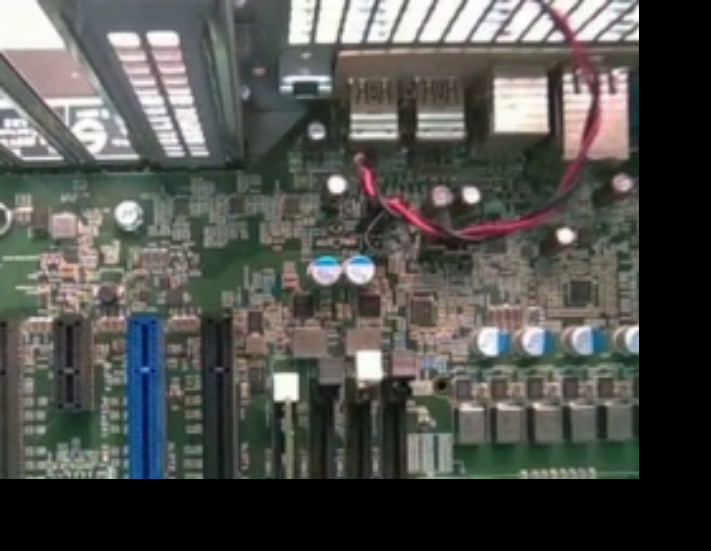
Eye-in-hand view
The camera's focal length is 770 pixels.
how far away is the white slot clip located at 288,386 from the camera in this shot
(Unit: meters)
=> approx. 0.198 metres
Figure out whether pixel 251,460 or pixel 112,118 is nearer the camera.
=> pixel 112,118
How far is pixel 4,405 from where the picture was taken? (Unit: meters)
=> approx. 0.202 metres
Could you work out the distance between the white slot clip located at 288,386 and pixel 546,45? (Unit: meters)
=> approx. 0.106 metres
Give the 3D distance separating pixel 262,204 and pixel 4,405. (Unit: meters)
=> approx. 0.092 metres
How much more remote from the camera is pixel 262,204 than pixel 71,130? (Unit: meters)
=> approx. 0.039 metres
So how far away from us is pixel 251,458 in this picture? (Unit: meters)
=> approx. 0.214 metres
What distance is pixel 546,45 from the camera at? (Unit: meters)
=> approx. 0.199 metres
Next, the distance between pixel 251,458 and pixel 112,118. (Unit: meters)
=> approx. 0.101 metres
